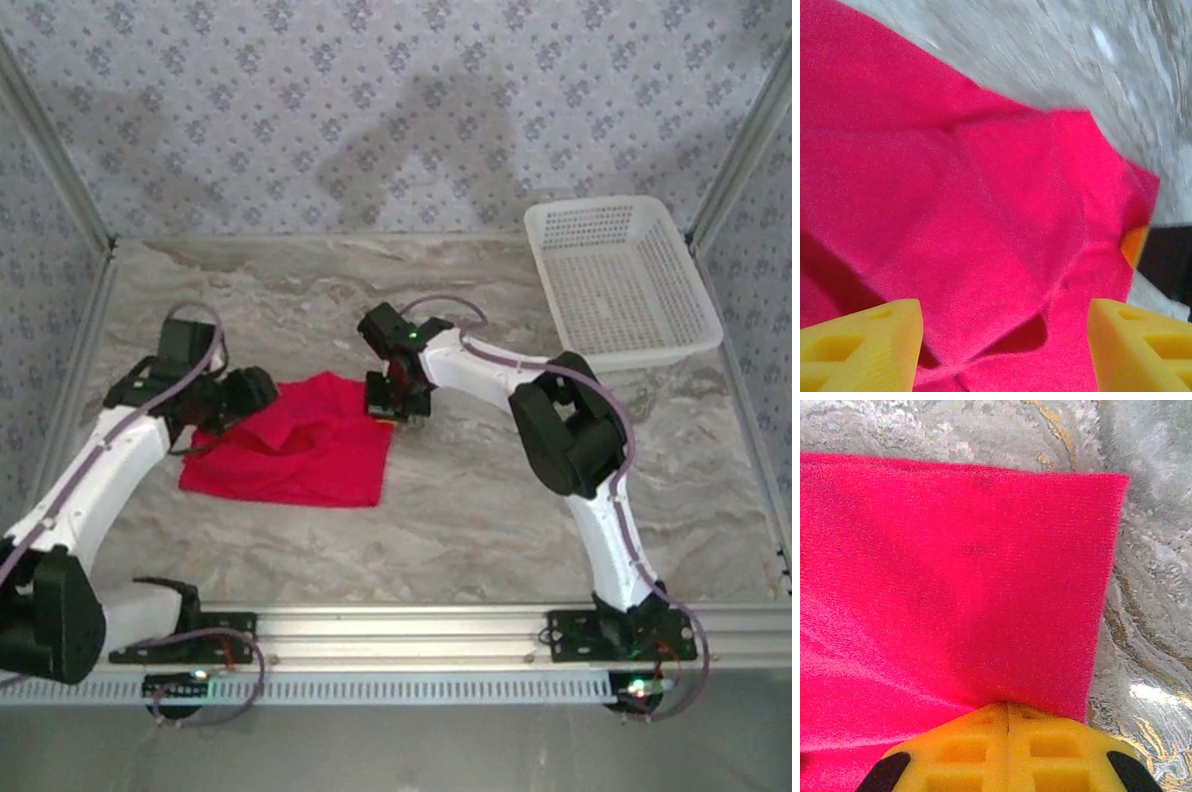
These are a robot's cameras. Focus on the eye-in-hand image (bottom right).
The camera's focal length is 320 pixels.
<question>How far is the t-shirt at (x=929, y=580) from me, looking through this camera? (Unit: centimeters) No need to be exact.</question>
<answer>8 centimeters.</answer>
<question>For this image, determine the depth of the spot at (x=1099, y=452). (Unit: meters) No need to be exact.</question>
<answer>0.07 meters.</answer>
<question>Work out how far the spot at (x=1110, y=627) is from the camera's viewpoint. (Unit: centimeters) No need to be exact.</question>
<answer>8 centimeters.</answer>
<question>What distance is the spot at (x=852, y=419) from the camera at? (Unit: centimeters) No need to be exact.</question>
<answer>8 centimeters.</answer>
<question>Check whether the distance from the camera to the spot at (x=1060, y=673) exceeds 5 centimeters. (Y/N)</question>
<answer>Y.</answer>
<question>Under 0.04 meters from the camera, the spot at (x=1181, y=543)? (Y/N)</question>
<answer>N.</answer>
